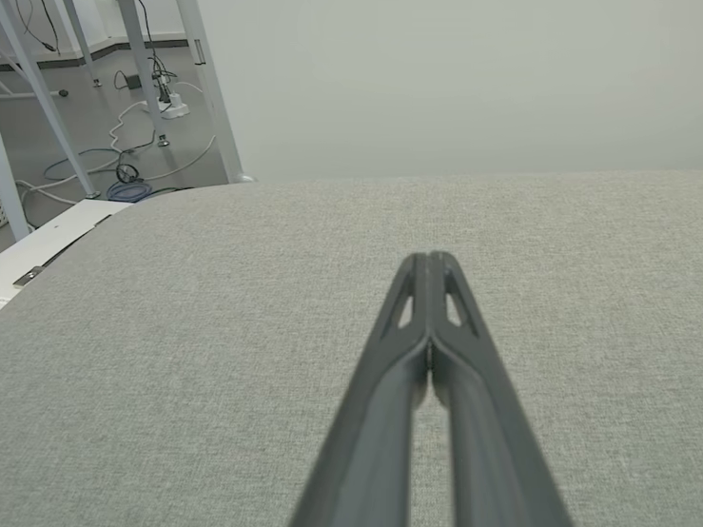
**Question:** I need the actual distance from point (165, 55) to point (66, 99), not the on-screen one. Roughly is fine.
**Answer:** around 551 mm

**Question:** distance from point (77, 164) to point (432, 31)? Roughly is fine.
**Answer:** around 1158 mm

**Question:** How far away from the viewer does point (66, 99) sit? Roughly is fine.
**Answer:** around 2298 mm

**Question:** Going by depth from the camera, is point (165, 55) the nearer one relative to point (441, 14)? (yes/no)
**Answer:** no

